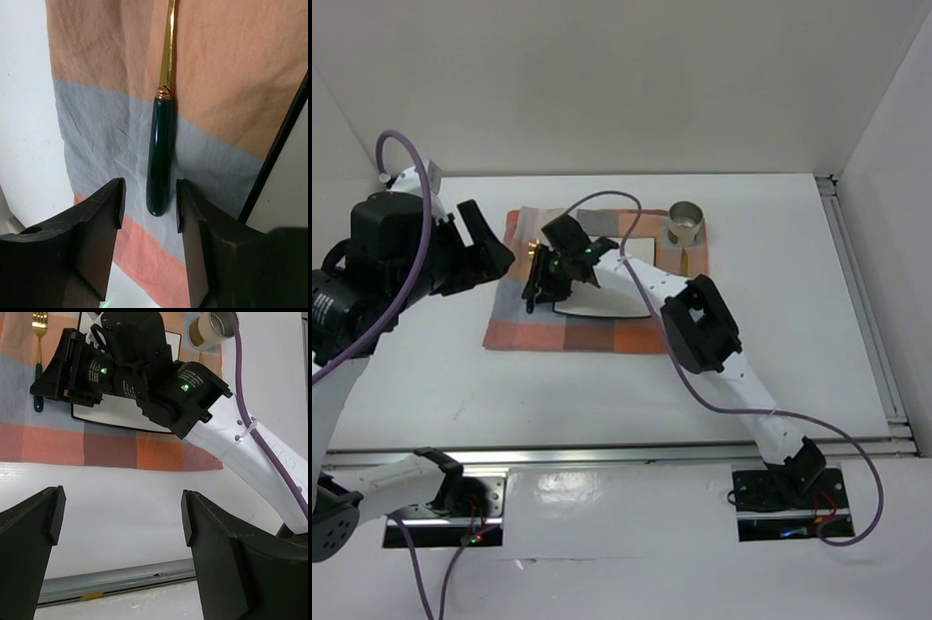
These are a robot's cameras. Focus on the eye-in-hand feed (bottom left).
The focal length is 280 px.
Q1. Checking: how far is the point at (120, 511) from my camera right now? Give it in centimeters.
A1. around 54 centimeters

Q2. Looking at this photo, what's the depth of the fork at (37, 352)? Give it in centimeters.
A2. around 47 centimeters

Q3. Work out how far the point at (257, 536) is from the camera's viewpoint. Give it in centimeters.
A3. around 9 centimeters

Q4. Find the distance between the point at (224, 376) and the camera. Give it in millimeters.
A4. around 674 millimeters

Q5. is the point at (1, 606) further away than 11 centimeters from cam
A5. no

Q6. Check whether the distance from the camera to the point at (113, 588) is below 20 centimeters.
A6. no

